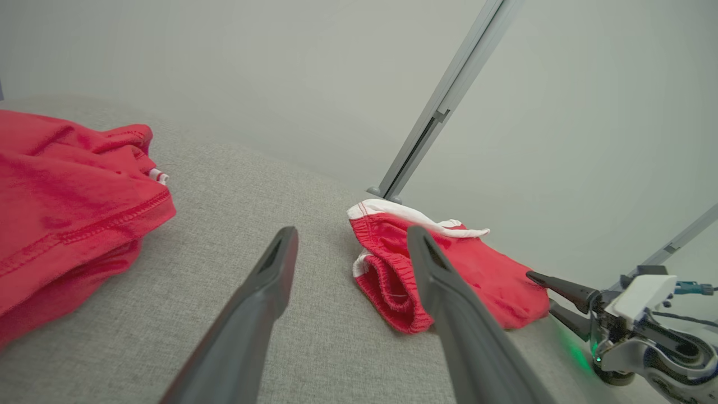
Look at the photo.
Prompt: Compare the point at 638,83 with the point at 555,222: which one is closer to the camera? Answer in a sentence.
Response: The point at 638,83 is closest.

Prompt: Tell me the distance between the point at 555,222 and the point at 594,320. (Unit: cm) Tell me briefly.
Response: Straight line: 69.3 cm.

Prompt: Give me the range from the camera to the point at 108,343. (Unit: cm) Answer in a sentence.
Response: It's 13.3 cm away.

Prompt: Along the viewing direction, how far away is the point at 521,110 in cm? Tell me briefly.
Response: 67.1 cm.

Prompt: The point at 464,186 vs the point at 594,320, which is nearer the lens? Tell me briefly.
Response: The point at 594,320, I think.

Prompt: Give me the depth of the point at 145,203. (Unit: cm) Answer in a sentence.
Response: The camera is 14.8 cm from the point at 145,203.

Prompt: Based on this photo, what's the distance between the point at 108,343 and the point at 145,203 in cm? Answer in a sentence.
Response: That's roughly 7.4 cm.

